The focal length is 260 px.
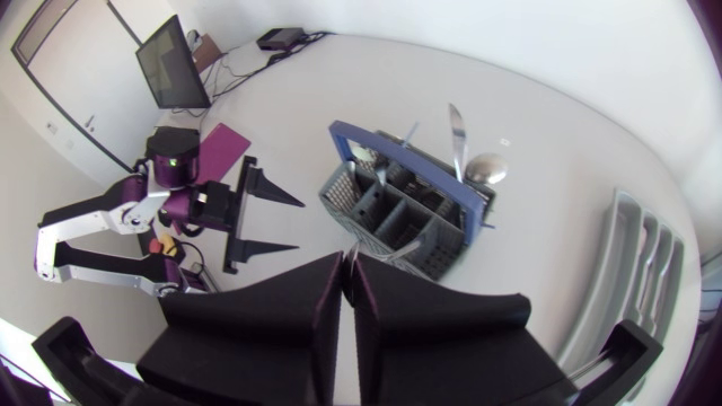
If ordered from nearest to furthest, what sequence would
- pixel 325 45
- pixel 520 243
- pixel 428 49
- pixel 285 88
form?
pixel 520 243, pixel 428 49, pixel 285 88, pixel 325 45

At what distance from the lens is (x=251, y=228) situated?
1.789 feet

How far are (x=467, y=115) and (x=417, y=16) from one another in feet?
1.218

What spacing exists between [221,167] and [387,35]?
692 millimetres

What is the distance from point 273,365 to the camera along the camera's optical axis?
0.032 meters

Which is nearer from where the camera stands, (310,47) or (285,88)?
(285,88)

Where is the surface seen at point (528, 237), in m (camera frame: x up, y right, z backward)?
(-0.083, 0.310, -0.364)

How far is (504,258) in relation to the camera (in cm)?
36.3

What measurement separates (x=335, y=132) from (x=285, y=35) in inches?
34.44

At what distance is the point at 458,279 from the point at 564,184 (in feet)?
0.965

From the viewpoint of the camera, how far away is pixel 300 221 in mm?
515

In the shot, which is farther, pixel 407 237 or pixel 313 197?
pixel 313 197

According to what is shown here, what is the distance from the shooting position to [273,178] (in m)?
0.596

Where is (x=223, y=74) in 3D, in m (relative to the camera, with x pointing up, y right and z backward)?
(0.561, -0.617, -1.051)

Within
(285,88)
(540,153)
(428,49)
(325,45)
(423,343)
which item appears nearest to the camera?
(423,343)

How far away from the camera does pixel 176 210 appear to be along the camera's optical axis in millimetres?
284

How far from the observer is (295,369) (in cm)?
3.3

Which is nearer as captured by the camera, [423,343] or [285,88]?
[423,343]

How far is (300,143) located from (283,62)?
0.487 metres

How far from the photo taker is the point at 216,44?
1729mm

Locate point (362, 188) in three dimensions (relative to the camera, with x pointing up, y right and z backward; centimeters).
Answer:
(0.2, 2.0, -43.7)

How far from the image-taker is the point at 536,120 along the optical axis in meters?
0.464

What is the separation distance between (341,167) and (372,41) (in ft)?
2.069
